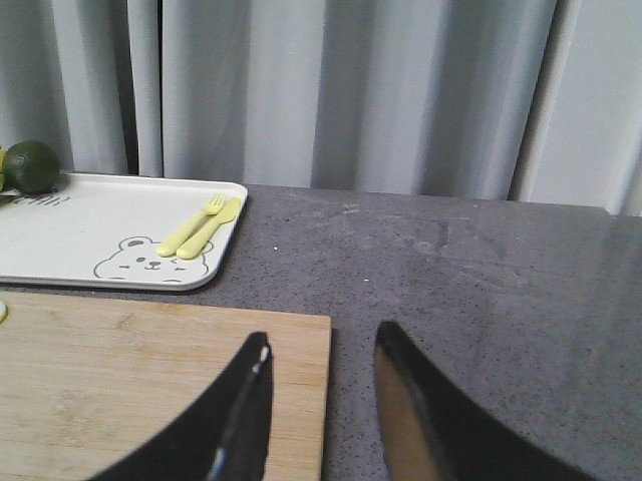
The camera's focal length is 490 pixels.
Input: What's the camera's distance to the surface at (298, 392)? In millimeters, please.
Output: 353 mm
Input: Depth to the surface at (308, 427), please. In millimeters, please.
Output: 326 mm
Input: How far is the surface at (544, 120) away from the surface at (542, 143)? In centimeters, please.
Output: 3.1 cm
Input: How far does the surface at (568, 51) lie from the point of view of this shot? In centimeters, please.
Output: 63.0 cm
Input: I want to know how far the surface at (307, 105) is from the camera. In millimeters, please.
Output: 707 mm
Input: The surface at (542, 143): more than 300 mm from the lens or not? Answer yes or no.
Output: yes
